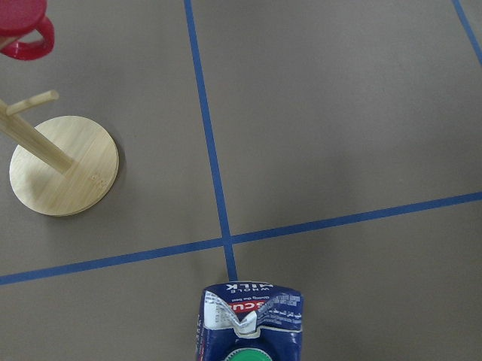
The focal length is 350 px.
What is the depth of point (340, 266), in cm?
40.5
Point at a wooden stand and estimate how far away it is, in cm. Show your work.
Pixel: (56, 182)
Edges: (10, 162), (113, 142)
Size in the image = sqrt((113 - 10)^2 + (162 - 142)^2) = 105 px
True size ≈ 12.3 cm
Depth = focal length * true size / size in the image = 350 * 12.3 / 105 = 41.0 cm
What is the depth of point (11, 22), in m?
0.175
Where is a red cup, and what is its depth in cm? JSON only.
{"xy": [22, 16], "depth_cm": 18.0}
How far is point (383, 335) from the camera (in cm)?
38.6
